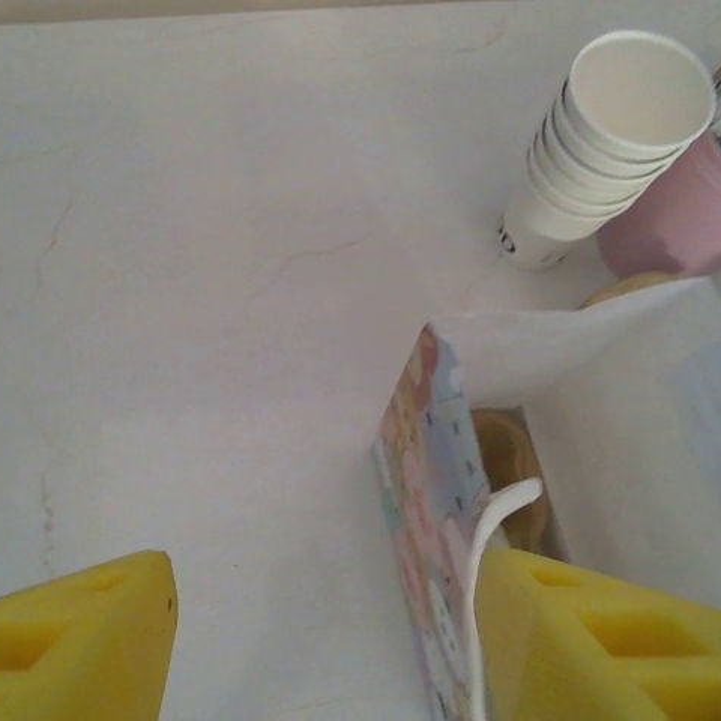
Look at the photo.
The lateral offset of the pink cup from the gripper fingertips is 27.5 cm right.
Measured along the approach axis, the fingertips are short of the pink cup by 35.4 cm.
